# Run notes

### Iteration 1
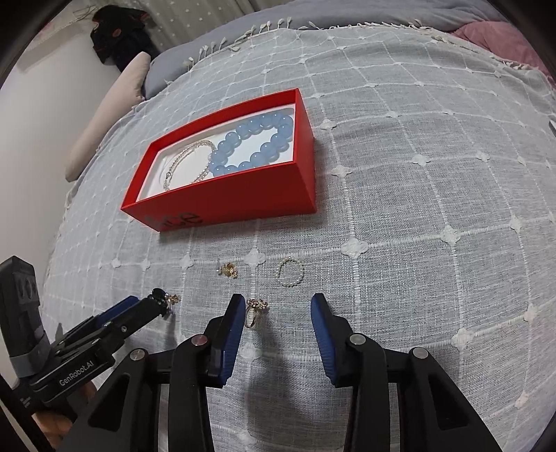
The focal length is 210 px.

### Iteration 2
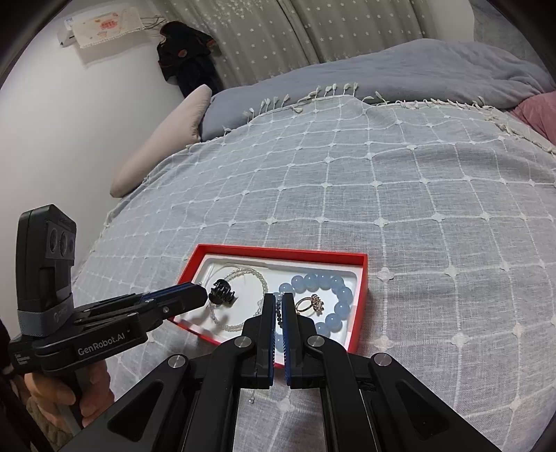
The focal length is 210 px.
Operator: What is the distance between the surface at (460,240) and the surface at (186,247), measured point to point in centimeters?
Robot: About 38.8 cm
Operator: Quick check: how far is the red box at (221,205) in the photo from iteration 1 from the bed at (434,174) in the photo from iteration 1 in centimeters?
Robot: About 17.1 cm
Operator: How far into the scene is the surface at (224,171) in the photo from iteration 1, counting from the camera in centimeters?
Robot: About 14.8 cm
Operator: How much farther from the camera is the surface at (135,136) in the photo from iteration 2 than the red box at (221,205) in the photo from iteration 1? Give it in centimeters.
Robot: 118.0 cm
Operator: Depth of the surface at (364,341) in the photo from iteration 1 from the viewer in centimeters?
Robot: About 7.4 cm
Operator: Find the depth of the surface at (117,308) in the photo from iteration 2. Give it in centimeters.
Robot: About 14.4 cm
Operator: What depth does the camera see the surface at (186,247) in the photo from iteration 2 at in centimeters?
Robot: About 33.9 cm
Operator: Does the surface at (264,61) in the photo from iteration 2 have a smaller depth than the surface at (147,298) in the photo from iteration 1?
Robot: No
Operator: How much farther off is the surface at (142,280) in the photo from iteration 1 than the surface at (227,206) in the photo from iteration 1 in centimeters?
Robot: About 4.3 cm
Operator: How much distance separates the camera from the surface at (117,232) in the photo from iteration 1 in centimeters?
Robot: About 25.8 cm
